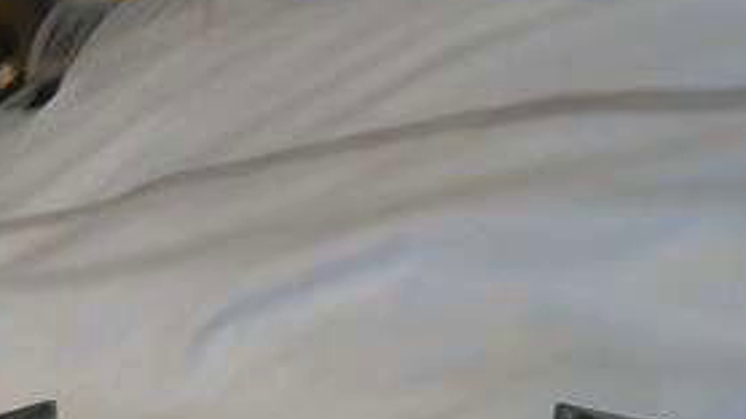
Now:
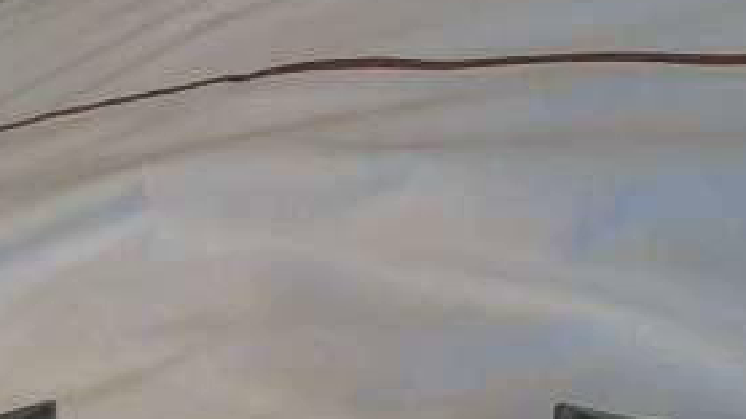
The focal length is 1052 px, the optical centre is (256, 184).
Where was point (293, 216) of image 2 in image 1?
[565, 262]
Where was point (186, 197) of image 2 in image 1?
[451, 244]
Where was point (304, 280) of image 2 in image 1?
[583, 325]
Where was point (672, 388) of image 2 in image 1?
out of view
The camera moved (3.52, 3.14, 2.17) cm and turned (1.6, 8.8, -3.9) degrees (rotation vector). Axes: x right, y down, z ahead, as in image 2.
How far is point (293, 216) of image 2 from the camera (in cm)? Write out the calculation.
Same point in image 1: (565, 262)
Lens distortion: small
Without the rotation = (565, 262) rotated by (-1.6, -8.8, 3.9) degrees = (390, 304)
Shift in x = 390 - 293 = 97 px
Pixels from centre = 390 - 256 = 134 px
Depth = (focal length × move right - pixels from centre × move ahead) / shift = (1052 × 3.52 - 134 × 2.17) / 97 = (3703.04 - 290.78) / 97 = 3412.26 / 97 = 35.2 cm
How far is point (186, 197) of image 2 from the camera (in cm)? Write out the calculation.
Same point in image 1: (451, 244)
Lens distortion: small
Without the rotation = (451, 244) rotated by (-1.6, -8.8, 3.9) degrees = (282, 280)
Shift in x = 282 - 186 = 96 px
Pixels from centre = 282 - 256 = 26 px
Depth = (focal length × move right - pixels from centre × move ahead) / shift = (1052 × 3.52 - 26 × 2.17) / 96 = (3703.04 - 56.42) / 96 = 3646.62 / 96 = 38.0 cm
